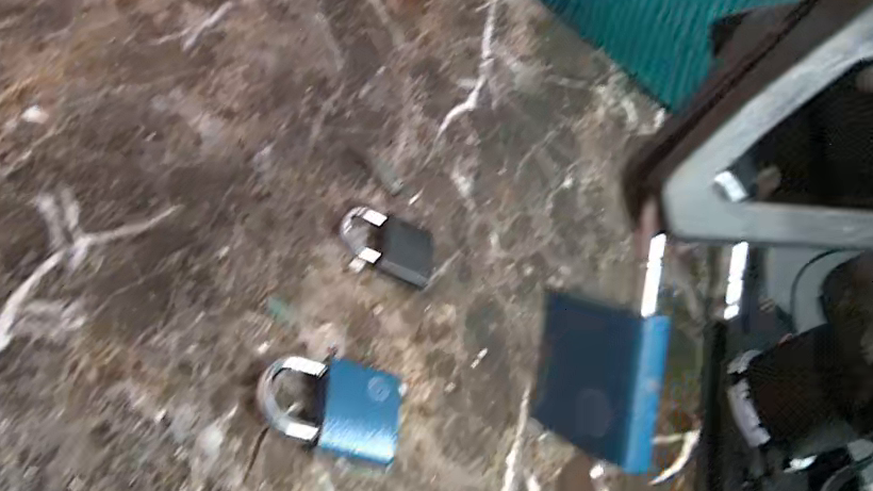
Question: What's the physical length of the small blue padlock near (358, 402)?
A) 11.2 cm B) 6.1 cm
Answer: B) 6.1 cm

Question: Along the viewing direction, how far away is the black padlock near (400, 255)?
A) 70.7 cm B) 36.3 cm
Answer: B) 36.3 cm

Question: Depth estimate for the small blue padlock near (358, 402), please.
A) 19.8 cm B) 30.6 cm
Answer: B) 30.6 cm

